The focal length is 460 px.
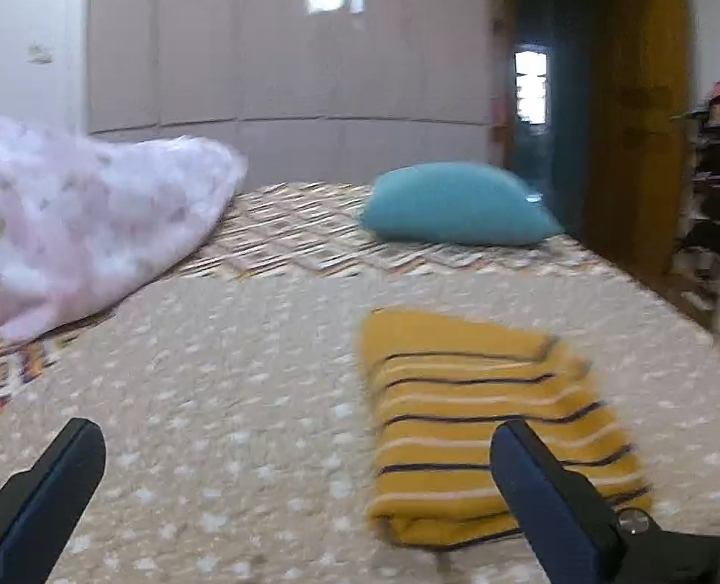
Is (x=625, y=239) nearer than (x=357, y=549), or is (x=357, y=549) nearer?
(x=357, y=549)

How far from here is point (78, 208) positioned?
1.819 feet

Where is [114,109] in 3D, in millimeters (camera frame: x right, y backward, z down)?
(-1258, -2004, -967)

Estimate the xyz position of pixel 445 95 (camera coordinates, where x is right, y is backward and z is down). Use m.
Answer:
(0.451, -2.119, -0.974)

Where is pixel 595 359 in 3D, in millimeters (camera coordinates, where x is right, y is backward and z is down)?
(281, -487, 79)

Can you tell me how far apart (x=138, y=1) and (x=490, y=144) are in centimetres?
197.2

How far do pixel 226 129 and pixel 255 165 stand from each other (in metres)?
0.24

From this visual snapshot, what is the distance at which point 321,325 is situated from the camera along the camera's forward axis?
568 mm

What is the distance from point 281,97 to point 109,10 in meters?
1.08

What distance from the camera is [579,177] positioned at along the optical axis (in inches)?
126.65

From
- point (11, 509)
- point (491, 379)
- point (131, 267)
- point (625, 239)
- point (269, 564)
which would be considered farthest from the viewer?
point (625, 239)

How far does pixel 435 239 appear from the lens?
92.2 cm

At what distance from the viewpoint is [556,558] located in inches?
2.94

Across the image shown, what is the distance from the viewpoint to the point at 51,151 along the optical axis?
547 millimetres

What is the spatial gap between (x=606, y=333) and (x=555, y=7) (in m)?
3.30

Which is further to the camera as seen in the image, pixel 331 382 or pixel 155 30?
pixel 155 30

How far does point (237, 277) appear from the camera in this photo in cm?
73.3

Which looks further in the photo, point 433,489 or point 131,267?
point 131,267

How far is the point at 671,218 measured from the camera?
220.6cm

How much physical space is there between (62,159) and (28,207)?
0.12 m

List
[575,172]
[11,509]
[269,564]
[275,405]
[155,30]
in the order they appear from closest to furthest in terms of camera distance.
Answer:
[11,509]
[269,564]
[275,405]
[155,30]
[575,172]

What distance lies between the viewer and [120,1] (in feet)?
5.82

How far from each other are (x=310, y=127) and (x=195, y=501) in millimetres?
2084
